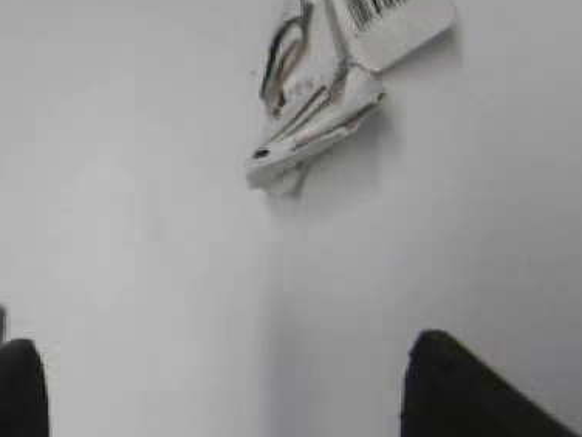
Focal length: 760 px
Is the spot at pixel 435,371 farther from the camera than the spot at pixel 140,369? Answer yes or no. No
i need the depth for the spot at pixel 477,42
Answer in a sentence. It's about 23.1 centimetres away.
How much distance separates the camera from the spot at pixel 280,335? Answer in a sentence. The spot at pixel 280,335 sits about 21.7 centimetres away.
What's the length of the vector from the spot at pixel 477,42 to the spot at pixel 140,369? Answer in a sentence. I'd say 13.8 centimetres.
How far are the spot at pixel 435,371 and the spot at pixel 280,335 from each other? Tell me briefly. Roughly 11.3 centimetres.
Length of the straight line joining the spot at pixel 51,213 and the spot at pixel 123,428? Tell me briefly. ~6.6 centimetres
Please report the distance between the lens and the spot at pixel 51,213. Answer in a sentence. I'd say 22.1 centimetres.
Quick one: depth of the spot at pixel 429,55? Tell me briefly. Roughly 23.0 centimetres from the viewpoint.
